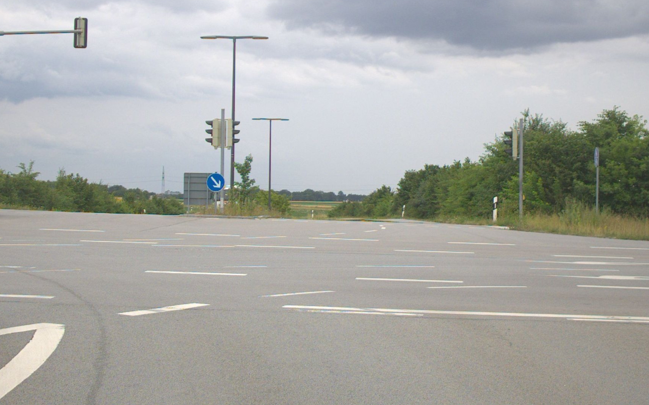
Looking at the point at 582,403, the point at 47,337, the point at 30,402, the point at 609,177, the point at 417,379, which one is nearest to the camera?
the point at 30,402

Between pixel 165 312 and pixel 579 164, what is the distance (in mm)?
36889

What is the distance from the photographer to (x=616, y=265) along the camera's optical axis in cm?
2215

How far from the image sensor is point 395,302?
1511 cm

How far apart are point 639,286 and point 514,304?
361cm

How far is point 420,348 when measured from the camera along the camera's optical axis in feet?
37.2

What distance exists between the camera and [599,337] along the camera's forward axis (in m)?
12.4

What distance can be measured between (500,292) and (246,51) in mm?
33589

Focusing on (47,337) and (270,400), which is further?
(47,337)

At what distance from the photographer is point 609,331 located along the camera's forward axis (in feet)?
42.5

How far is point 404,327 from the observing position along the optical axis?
12.7 m

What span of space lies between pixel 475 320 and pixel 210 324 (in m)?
2.86

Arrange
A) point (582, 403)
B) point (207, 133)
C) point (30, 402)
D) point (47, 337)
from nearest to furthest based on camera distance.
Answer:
point (30, 402)
point (582, 403)
point (47, 337)
point (207, 133)

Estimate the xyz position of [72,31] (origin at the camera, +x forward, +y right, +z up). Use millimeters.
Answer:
(43873, -8528, 5760)

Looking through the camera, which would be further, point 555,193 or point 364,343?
point 555,193

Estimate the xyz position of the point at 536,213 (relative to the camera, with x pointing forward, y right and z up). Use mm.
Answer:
(39829, 6478, -344)

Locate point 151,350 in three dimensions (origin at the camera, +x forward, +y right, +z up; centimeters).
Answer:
(1078, -143, -122)

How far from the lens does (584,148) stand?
48.6 meters

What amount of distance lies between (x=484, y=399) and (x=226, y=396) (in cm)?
179

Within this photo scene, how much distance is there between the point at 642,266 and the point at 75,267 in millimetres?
9772

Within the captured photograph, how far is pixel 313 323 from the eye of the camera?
42.2 ft

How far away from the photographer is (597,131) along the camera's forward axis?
49.9 metres

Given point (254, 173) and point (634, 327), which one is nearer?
point (634, 327)
